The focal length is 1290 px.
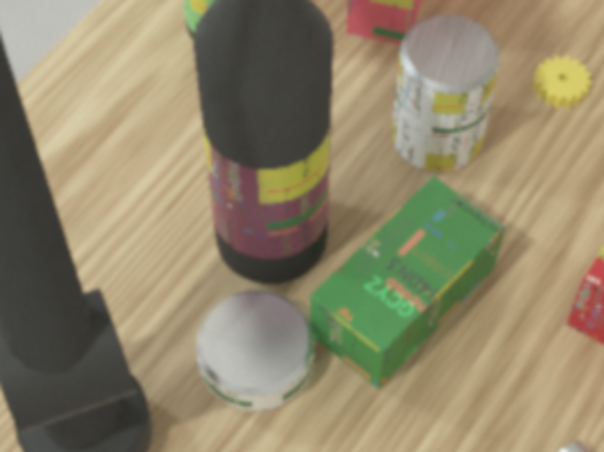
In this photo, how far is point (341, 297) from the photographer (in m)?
0.905

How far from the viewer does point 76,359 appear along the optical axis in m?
0.779

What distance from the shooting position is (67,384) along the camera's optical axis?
78.4 centimetres

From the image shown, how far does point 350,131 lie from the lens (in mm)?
1058

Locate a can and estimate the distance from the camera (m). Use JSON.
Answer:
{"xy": [444, 92], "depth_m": 0.947}

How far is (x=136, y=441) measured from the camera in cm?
87.9

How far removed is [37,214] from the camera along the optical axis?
0.683 metres

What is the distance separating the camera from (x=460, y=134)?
992 mm

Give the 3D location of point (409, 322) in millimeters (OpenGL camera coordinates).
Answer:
(76, -68, -895)

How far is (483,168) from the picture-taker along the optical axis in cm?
103.9
